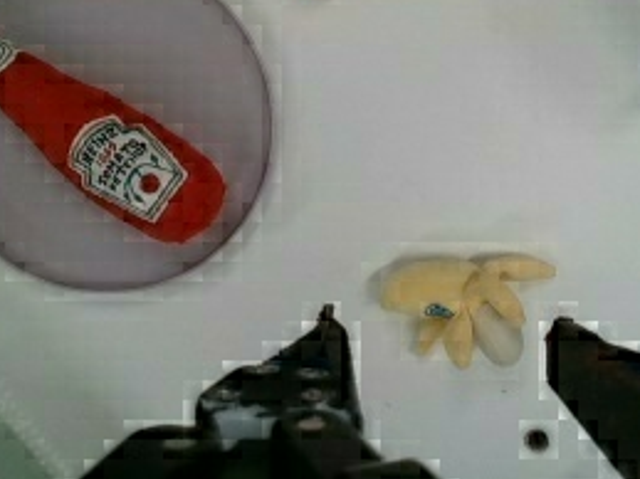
Q: distance camera point (x=621, y=453)
Answer in centimetres. Round it.
A: Depth: 15 cm.
Q: Distance of the banana near (x=458, y=302) from camera < 30 cm?
A: No.
Q: Guess how far point (x=428, y=304) is from the lens. Answer in centimetres. Round it.
A: Looks like 57 cm.
Q: depth of point (x=537, y=317)
Answer in centimetres. Round it.
A: It's roughly 58 cm from the lens.
Q: Range to point (x=500, y=366) (centimetres)? Round it.
A: Its depth is about 58 cm.
Q: If I drew a straight line from point (x=621, y=453) to the banana near (x=458, y=302), how long would it be (centimetres)? Round it.
A: The distance is about 42 cm.
